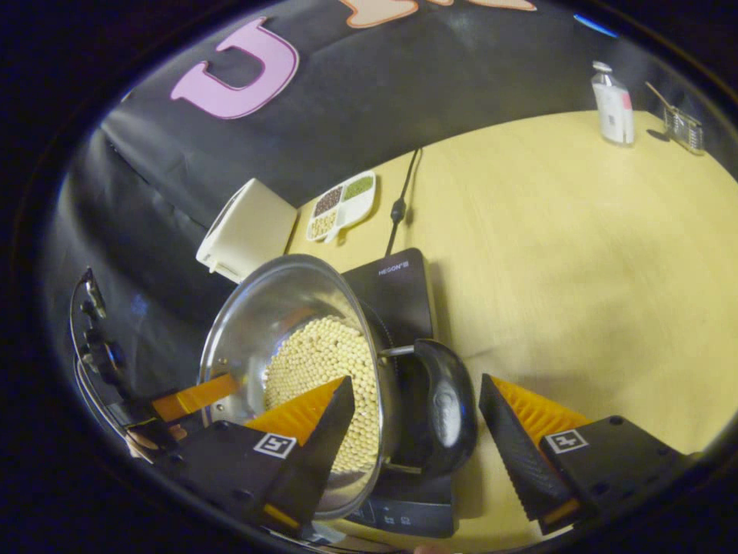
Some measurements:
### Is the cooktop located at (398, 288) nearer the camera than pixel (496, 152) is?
Yes

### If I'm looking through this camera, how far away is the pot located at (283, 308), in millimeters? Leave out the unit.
280

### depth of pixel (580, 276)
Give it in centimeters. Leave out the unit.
16.9

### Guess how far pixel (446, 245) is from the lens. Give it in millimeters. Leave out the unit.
288

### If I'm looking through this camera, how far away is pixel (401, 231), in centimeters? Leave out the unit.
34.7

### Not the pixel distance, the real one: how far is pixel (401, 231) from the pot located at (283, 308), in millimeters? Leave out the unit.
200

